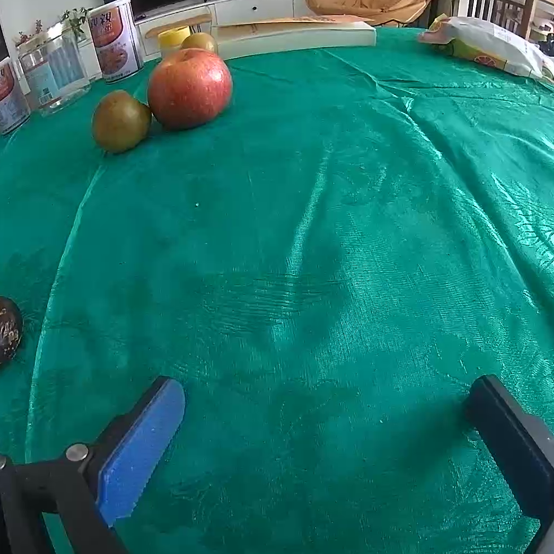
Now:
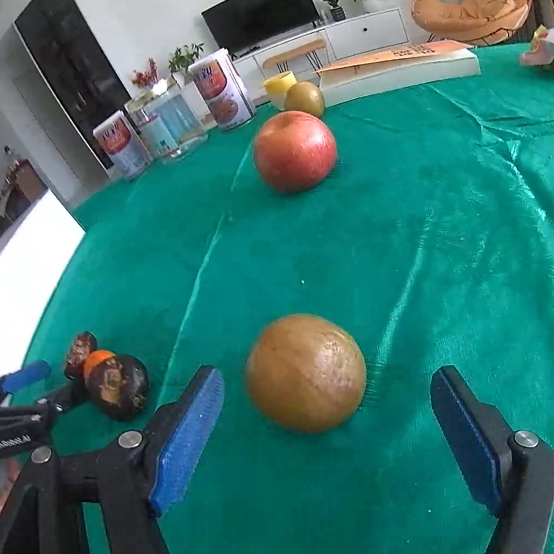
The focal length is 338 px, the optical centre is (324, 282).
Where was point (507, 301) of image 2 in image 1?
[414, 218]
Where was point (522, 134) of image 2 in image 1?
[415, 93]
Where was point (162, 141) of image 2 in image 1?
[45, 89]
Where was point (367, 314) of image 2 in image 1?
[272, 231]
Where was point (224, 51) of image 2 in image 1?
[127, 0]
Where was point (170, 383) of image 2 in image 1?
[50, 326]
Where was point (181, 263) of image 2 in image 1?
[59, 202]
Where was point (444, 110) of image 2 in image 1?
[339, 69]
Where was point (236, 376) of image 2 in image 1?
[127, 305]
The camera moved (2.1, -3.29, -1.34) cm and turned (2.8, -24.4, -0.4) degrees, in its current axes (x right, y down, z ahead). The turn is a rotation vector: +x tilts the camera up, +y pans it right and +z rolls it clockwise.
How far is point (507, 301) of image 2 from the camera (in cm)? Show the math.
In image 1: (414, 218)
Lens distortion: too large to triangulate
Depth by eye: about 14.4 cm
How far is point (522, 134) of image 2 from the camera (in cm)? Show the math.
In image 1: (415, 93)
Lens distortion: too large to triangulate
Depth by eye: about 22.0 cm
